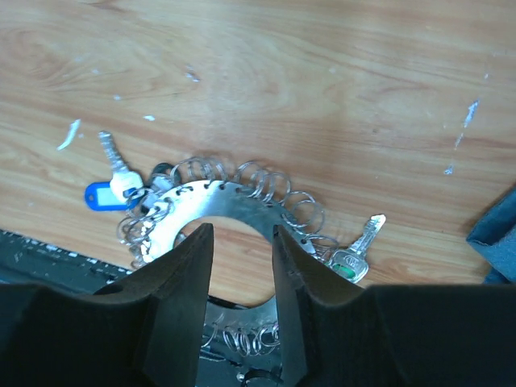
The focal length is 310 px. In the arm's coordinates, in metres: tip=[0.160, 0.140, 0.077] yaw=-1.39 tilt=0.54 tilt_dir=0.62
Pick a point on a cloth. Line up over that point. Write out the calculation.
Cloth: at (492, 237)
Going straight down, the gripper lands at: (269, 185)
Offset right in the picture ≈ 0.131 m
Offset up in the picture ≈ -0.015 m
Picture right, in the arm's axes = (cos(yaw), sin(yaw)) = (cos(-1.39), sin(-1.39)) = (0.180, -0.984)
Picture up, in the arm's axes = (-sin(yaw), cos(yaw)) = (0.984, 0.180)
Move = offset right * picture right + offset up * picture up = 0.131 * (0.180, -0.984) + (-0.015) * (0.984, 0.180) = (0.009, -0.132) m
Target = tip + move = (0.160, 0.140) + (0.009, -0.132) = (0.169, 0.008) m
Distance to move = sqrt(0.009^2 + (-0.132)^2) = 0.132 m
Lined up before moving (within 0.02 m)? 0.132 >= 0.02, so no
